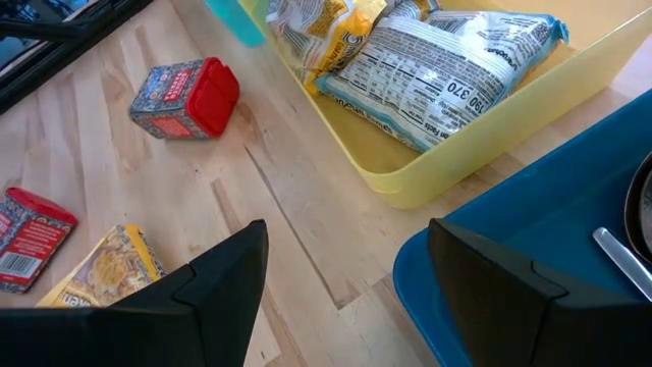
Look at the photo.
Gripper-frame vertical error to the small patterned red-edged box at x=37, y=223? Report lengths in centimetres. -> The up/down move of the end effector in its own frame that lines it up with the small patterned red-edged box at x=37, y=223 is 8.7 centimetres down.
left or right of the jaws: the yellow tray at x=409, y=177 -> With the gripper as reference, the yellow tray at x=409, y=177 sits to the right.
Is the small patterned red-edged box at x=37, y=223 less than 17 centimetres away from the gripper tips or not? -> no
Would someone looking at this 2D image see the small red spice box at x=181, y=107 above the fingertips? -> Yes.
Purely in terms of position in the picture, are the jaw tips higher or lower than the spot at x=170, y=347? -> The jaw tips are higher in the picture.
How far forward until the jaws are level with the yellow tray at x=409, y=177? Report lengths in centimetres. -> The approach depth from the fingertips to the yellow tray at x=409, y=177 is about 6.0 centimetres.
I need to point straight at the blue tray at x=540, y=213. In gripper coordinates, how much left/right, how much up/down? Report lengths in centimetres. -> The in-plane displacement from the gripper axis to the blue tray at x=540, y=213 amounts to 10.6 centimetres right and 2.3 centimetres down.
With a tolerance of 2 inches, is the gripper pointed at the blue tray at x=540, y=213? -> no
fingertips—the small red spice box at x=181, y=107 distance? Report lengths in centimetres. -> From the end effector fingertips to the small red spice box at x=181, y=107 it is 23.1 centimetres.
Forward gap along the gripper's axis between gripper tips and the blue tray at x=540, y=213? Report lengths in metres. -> The remaining forward travel before the fingers are even with the blue tray at x=540, y=213 is 0.064 metres.
